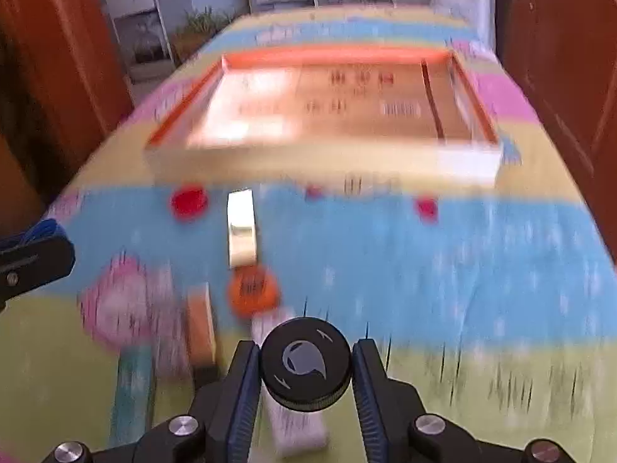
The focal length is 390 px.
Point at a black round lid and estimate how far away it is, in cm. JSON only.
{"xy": [303, 356], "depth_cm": 11.6}
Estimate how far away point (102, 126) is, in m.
0.426
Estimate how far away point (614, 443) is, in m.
0.139
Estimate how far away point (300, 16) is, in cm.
68.7
